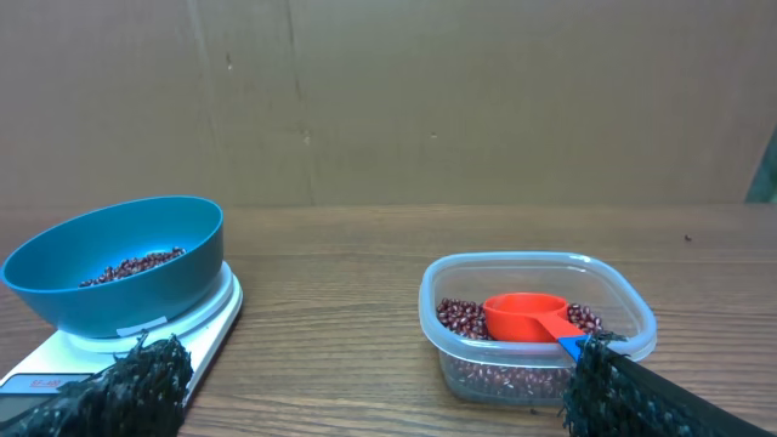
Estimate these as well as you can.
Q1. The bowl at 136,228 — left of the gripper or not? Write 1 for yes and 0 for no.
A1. 1

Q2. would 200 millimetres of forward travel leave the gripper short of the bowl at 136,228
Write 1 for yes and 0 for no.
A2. 1

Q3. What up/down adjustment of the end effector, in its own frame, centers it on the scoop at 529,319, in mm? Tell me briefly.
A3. The gripper should go 114 millimetres down.

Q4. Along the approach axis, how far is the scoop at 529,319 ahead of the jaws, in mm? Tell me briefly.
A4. 156 millimetres in the pointing direction.

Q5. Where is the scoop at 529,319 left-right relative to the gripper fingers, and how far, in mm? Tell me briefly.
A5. Roughly 103 millimetres right.

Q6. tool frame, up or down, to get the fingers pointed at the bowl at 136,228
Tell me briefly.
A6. It's down in the gripper's frame.

